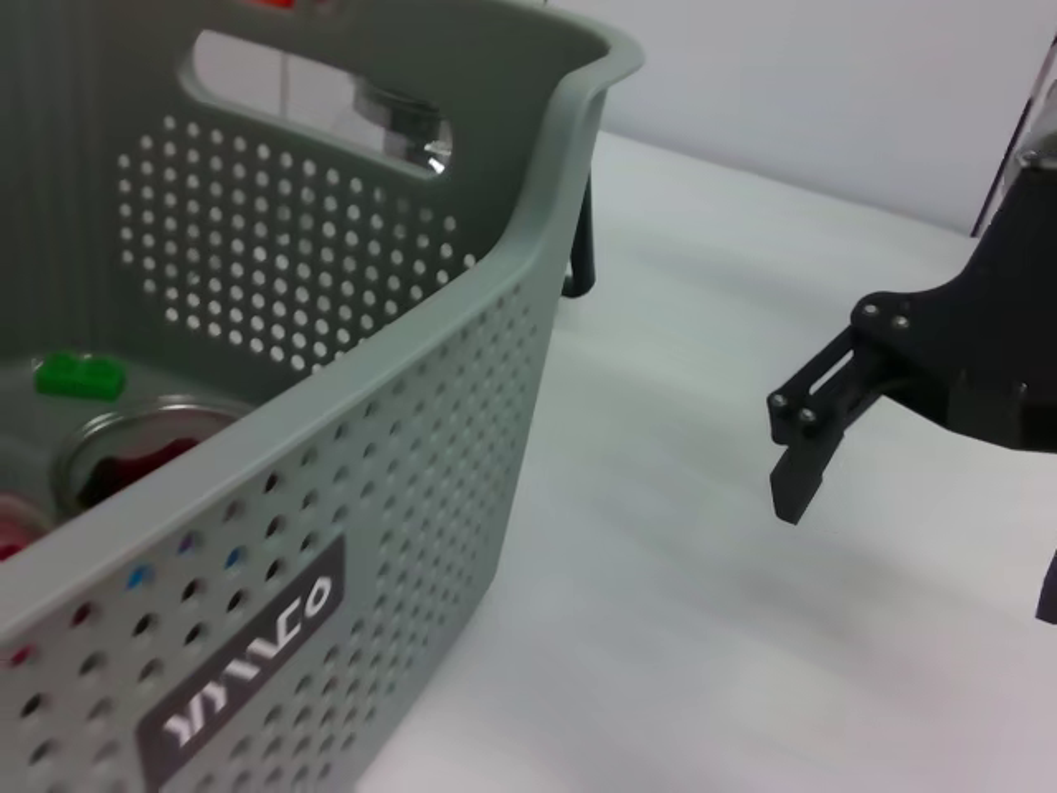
End to end, the green block spans about 3.4 cm.
From the lens, the green block is about 41.1 cm away.
